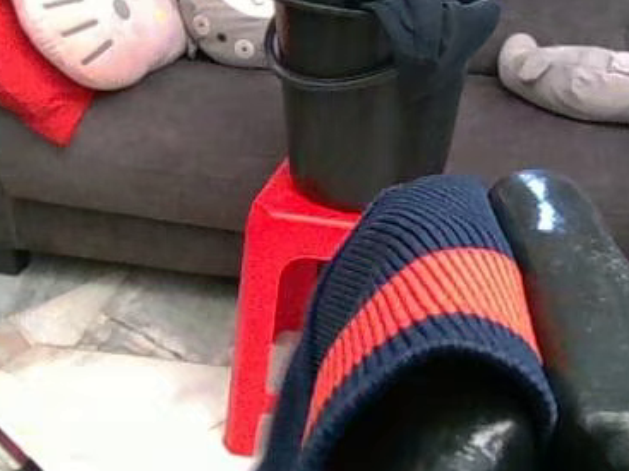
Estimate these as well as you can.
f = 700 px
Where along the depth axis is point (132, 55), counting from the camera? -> 129.5 cm.
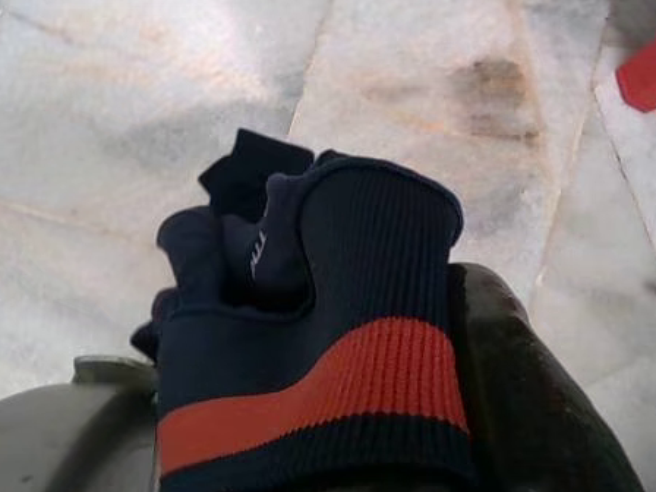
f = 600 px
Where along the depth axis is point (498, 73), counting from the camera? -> 64.9 cm.
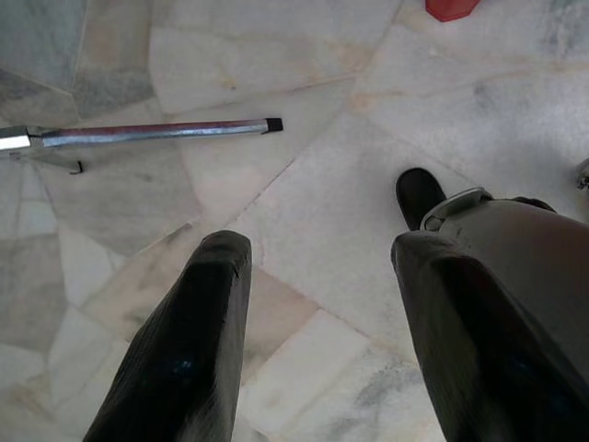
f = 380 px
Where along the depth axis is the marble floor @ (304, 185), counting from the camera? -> 64.2 cm.
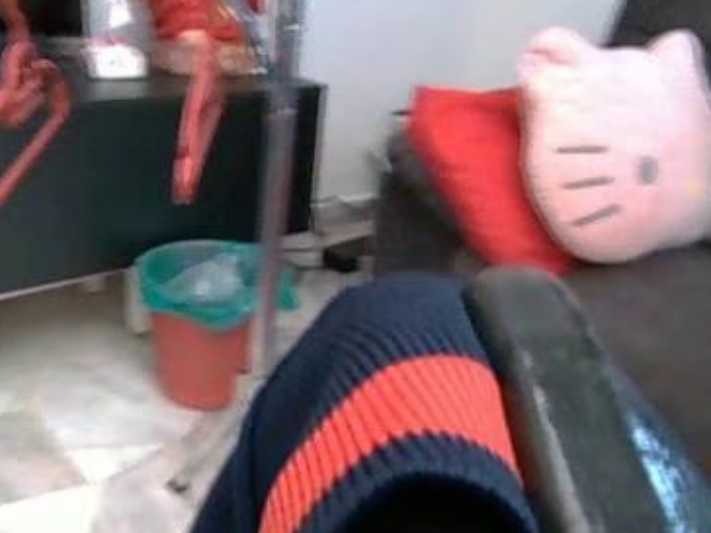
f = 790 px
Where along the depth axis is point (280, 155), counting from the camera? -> 89.9 cm.
